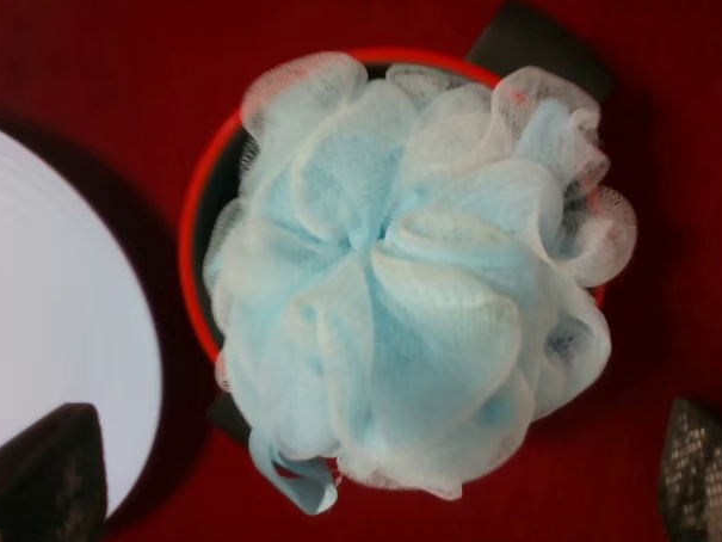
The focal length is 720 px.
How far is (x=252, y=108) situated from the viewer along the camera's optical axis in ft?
0.74

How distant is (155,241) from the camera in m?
0.32

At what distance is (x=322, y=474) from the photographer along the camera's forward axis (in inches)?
10.56

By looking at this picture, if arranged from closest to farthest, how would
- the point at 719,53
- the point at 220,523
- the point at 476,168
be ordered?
the point at 476,168 < the point at 719,53 < the point at 220,523

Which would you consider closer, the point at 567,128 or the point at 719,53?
the point at 567,128

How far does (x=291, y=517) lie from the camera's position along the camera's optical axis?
35.5 centimetres

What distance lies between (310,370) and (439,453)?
0.139 ft

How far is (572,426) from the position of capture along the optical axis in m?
0.32

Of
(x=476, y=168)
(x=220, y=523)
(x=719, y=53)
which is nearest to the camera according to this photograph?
(x=476, y=168)

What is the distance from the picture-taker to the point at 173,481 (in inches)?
14.04

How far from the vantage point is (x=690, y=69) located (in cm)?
27.4

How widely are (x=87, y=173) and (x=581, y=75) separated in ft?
0.69

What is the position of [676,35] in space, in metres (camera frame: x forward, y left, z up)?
(0.271, -0.117, 0.088)

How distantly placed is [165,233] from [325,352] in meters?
0.15

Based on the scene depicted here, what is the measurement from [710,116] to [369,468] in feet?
0.62

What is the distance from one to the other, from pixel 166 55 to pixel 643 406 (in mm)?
251

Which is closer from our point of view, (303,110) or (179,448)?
(303,110)

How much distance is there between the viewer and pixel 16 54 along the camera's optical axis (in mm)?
301

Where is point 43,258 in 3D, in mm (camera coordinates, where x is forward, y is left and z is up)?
(318, 140, 6)

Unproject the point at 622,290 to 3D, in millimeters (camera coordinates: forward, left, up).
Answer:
(303, -109, -8)

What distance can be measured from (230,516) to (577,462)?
0.553 ft

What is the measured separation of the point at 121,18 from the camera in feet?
0.96

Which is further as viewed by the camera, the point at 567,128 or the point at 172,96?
the point at 172,96
